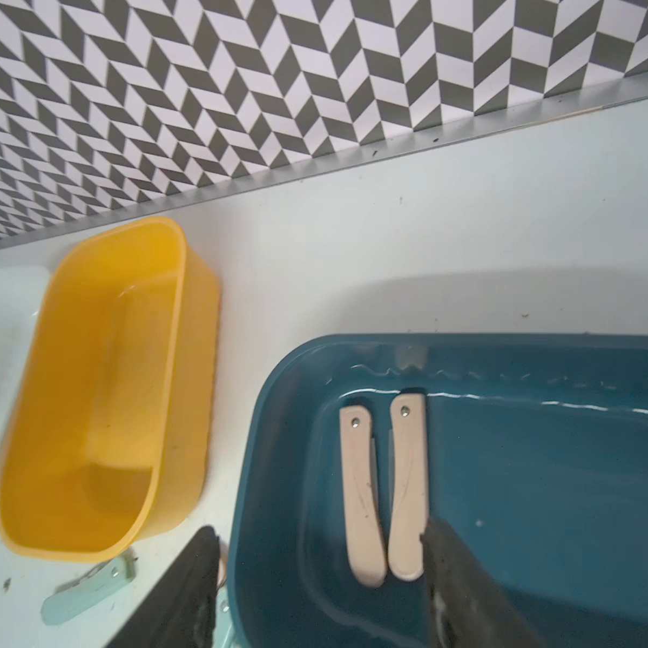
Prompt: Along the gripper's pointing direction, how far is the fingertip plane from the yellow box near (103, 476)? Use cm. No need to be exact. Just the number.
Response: 17

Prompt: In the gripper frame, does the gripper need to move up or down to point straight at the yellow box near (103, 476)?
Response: down

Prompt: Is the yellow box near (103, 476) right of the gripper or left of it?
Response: left

